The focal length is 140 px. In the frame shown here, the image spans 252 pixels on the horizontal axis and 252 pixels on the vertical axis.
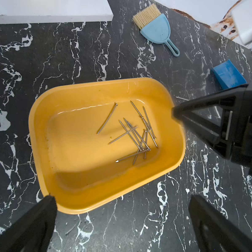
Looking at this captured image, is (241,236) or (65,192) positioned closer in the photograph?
(241,236)

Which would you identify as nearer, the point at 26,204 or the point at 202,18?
the point at 26,204

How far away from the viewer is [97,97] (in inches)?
9.99

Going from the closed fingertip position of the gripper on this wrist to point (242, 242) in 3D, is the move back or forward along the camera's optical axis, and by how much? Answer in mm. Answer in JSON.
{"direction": "back", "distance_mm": 34}

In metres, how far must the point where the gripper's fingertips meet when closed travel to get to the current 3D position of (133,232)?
0.207

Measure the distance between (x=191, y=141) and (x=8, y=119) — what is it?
0.379 meters

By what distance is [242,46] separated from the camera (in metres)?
0.594

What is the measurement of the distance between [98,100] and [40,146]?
0.124 meters

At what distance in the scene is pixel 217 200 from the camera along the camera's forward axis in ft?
1.144

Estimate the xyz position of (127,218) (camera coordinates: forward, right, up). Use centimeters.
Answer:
(25.8, 0.2, -15.5)

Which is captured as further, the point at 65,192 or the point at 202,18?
the point at 202,18

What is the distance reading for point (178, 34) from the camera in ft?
1.448

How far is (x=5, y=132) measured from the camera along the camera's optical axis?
0.704 feet

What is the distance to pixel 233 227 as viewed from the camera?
71 millimetres

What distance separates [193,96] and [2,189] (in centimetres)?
45.0

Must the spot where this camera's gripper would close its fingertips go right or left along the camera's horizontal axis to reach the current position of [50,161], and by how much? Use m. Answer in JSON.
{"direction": "left", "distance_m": 0.119}

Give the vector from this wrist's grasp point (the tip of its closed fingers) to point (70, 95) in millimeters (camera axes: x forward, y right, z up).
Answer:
(121, -86, 94)

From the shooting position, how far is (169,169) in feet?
0.778

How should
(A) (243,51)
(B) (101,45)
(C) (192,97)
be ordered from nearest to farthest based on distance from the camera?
(B) (101,45), (C) (192,97), (A) (243,51)

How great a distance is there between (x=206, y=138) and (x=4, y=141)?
28.4 cm

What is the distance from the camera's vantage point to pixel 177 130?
273mm

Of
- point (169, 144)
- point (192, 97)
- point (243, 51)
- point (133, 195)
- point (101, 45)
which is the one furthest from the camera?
point (243, 51)

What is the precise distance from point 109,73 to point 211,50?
0.407 metres

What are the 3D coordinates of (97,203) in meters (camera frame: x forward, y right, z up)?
(0.183, -0.037, -0.093)

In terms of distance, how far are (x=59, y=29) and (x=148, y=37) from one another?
0.719 ft

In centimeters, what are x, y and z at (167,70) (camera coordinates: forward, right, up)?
(38.4, 11.2, 14.1)

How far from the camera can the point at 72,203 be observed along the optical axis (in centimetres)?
19.0
